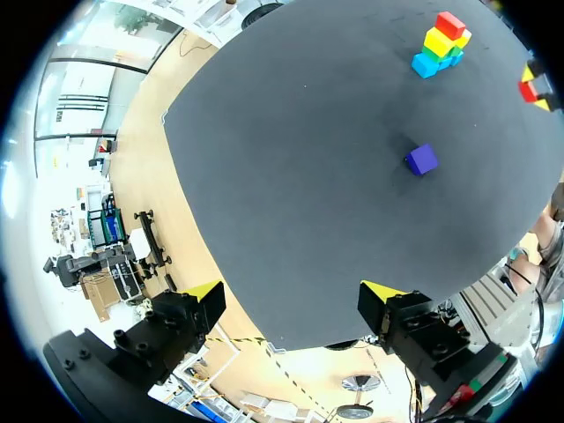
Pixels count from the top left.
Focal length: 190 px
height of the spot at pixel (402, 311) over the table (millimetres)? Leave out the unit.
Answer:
192
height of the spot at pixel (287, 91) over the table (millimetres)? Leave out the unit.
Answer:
0
